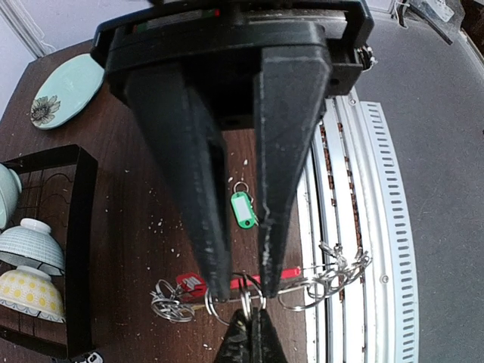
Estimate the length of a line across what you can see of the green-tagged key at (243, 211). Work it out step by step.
True span ~ 4.9 cm
Endpoints: (236, 192), (250, 228)
Span in pixels = sqrt((250 - 236)**2 + (228 - 192)**2) = 39 px
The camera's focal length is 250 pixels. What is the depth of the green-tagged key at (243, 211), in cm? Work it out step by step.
Depth = focal length * true span / span in pixels = 250 * 4.9 / 39 = 31.4 cm
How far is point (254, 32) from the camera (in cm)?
6.4
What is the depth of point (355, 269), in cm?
29.1
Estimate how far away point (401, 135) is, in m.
0.355
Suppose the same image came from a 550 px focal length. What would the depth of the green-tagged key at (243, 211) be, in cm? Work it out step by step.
Depth = focal length * true span / span in pixels = 550 * 4.9 / 39 = 69.1 cm
